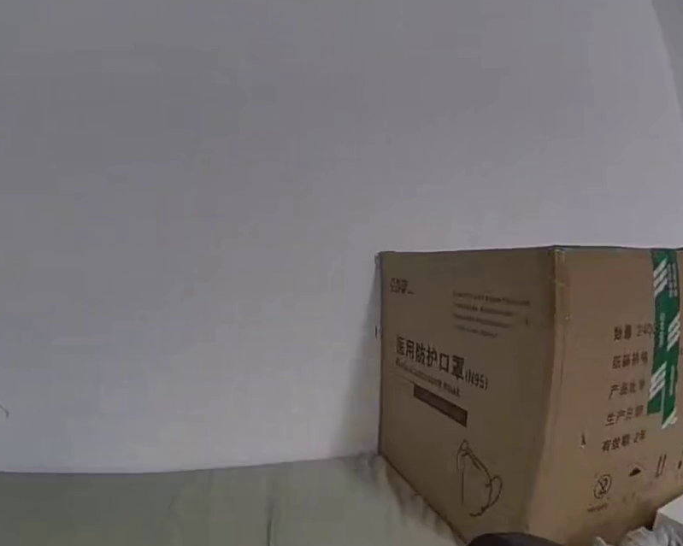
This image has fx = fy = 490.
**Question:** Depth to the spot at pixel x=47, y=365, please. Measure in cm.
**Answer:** Close to 92.5 centimetres.

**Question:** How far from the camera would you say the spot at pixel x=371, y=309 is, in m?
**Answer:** The camera is 1.157 metres from the spot at pixel x=371, y=309.

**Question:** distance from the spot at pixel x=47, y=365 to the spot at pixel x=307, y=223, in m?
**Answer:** They're about 0.679 metres apart.

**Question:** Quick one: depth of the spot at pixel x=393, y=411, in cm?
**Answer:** It's 111.1 centimetres away.

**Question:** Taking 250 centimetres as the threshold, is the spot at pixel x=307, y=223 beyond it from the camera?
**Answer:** no

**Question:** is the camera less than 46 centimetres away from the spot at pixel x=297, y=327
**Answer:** no

